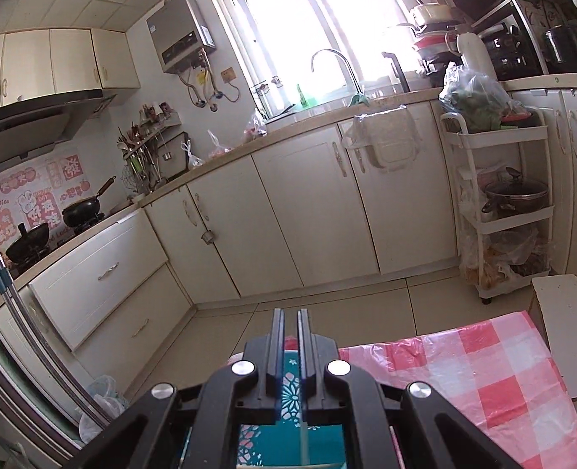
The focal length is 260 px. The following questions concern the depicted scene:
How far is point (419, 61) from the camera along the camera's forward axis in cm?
110.7

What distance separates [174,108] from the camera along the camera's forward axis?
5.046 ft

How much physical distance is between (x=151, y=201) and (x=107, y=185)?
0.314 meters

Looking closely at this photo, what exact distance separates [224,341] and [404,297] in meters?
0.865

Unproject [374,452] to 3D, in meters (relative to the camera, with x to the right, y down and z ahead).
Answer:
(0.020, 0.050, 0.042)

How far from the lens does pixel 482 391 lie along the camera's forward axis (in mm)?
192

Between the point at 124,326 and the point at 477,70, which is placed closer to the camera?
the point at 477,70

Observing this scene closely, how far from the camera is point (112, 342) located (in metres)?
0.912

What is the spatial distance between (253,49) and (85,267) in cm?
155.6

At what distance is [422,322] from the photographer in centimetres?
83.3

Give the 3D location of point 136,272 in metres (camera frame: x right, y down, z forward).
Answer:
(-0.773, 0.180, 1.146)

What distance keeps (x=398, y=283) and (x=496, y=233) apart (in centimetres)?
51.3

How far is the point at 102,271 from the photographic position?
94.4cm

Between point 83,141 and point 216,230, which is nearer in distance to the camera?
point 216,230

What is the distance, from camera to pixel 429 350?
286 millimetres

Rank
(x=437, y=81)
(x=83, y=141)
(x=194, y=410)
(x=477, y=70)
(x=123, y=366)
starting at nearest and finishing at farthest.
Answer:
1. (x=194, y=410)
2. (x=477, y=70)
3. (x=123, y=366)
4. (x=437, y=81)
5. (x=83, y=141)

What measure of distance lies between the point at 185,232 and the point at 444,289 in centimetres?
125.6

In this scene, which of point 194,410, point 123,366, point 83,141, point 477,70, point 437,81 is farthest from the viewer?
point 83,141

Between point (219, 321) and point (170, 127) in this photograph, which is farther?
point (170, 127)

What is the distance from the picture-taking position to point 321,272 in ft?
3.874

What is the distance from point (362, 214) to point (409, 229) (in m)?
0.209

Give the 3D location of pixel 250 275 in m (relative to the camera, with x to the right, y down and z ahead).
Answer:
(-0.193, 0.206, 1.292)

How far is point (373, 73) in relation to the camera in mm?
1251
